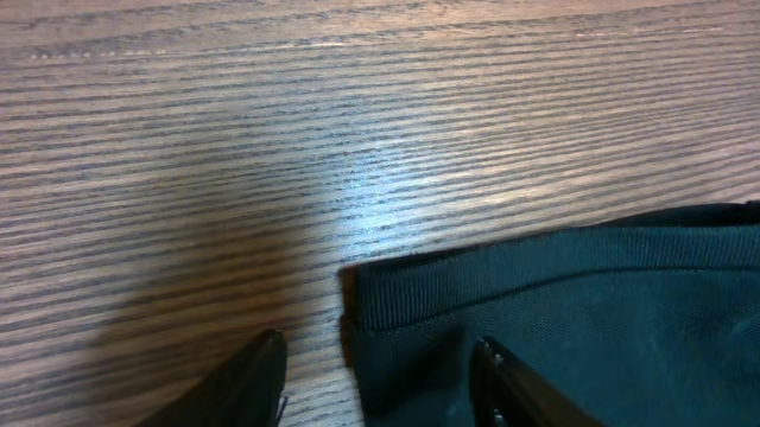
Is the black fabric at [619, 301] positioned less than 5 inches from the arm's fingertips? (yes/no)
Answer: yes
